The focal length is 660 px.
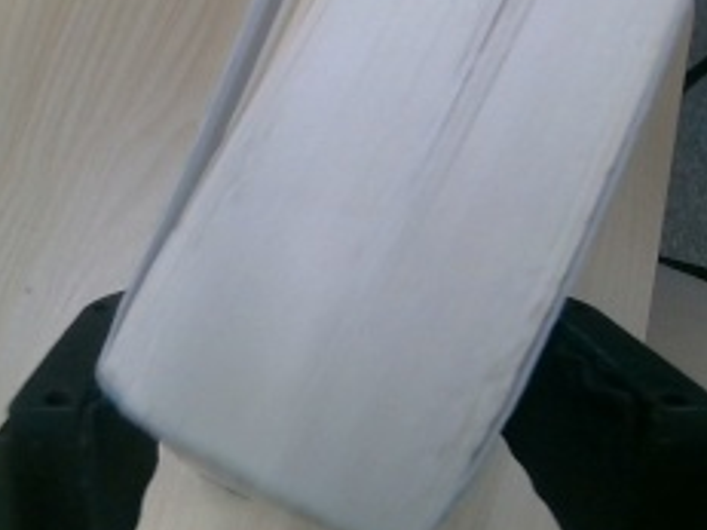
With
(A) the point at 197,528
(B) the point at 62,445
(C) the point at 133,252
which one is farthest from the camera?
(C) the point at 133,252

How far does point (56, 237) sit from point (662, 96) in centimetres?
32.6

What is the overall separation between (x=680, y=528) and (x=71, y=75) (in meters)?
0.33

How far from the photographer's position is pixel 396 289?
0.07m

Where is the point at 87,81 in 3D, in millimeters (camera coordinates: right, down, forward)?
(-133, -92, 320)

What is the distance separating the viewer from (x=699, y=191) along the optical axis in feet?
3.99

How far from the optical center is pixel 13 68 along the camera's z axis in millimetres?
314

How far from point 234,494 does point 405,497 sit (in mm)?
221

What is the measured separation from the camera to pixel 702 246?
118.1cm

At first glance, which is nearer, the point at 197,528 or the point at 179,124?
the point at 197,528

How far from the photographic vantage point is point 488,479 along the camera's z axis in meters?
0.30

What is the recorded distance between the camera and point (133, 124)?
0.32 meters

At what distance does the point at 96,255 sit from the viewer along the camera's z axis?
29.2cm

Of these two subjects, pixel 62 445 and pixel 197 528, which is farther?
pixel 197 528

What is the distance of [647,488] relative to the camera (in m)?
0.07

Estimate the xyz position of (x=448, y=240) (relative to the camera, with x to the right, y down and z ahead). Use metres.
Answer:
(0.010, -0.003, 0.074)

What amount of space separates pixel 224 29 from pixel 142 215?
0.376 feet

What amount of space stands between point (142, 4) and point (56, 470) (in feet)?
1.08

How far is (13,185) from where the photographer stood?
0.29 m

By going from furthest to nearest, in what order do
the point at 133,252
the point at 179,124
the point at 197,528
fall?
the point at 179,124 → the point at 133,252 → the point at 197,528

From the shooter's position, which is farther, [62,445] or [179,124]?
[179,124]

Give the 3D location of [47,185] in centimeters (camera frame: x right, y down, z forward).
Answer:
(-14.4, -3.8, 29.8)

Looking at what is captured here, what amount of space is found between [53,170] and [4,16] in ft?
0.30
